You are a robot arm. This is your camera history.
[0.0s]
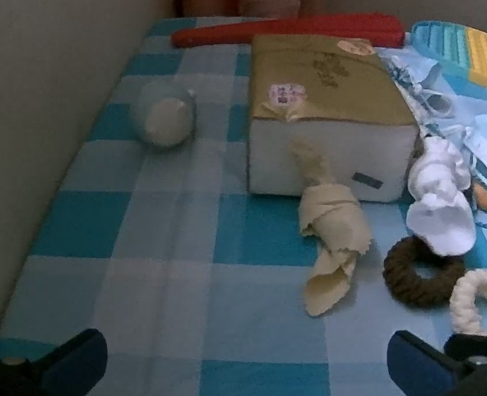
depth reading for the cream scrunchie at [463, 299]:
17.9cm
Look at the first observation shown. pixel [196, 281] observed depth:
21.3cm
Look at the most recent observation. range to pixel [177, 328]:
19.2cm
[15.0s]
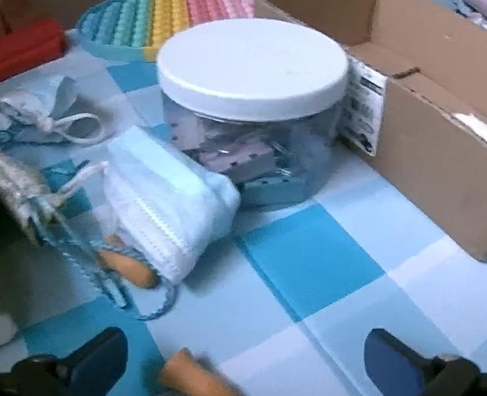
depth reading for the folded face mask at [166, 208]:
18.8cm
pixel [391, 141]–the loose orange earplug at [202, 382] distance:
16.3cm
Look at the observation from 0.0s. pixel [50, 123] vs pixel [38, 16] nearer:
Pixel [38, 16]
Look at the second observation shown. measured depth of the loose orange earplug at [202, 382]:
14.7cm
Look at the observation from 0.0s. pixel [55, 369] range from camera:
9.8cm
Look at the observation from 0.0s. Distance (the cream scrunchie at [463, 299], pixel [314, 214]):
9.0cm
